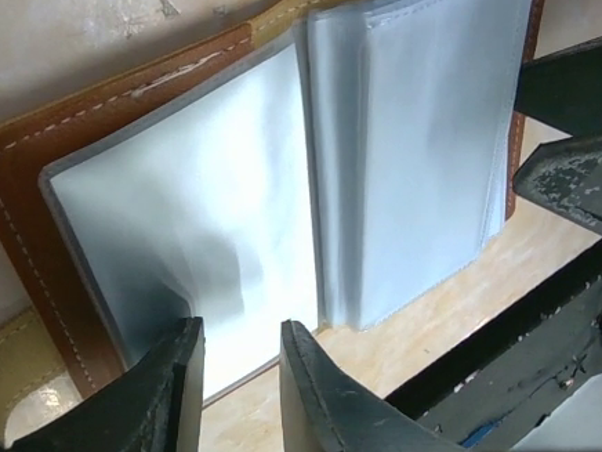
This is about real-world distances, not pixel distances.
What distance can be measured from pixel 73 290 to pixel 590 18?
182mm

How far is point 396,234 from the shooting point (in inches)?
6.65

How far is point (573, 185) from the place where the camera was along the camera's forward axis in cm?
14.5

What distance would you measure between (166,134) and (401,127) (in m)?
0.061

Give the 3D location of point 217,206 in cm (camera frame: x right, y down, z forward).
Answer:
(-1.9, -0.4, 13.1)

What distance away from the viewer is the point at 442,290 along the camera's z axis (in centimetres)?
23.4

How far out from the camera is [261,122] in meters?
0.129

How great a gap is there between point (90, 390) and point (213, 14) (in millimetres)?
86

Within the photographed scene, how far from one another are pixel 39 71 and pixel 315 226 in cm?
8.0

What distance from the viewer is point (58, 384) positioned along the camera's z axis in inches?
5.11

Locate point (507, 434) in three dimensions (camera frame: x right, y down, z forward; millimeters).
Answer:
(123, 126, 367)

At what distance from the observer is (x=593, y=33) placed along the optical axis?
21.0cm

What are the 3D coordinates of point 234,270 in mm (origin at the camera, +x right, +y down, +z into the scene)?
(-17, 11, 144)

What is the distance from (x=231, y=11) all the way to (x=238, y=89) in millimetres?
15

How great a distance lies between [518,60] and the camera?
17.1 cm

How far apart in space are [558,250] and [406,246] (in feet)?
0.467

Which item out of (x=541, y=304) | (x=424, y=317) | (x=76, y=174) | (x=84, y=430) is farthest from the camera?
(x=541, y=304)

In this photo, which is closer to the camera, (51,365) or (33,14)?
(33,14)

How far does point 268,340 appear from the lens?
0.552ft

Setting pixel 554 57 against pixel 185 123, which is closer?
pixel 185 123

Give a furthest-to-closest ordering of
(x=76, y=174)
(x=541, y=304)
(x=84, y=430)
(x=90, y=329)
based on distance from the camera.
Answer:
1. (x=541, y=304)
2. (x=90, y=329)
3. (x=76, y=174)
4. (x=84, y=430)

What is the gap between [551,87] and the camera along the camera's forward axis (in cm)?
17.7
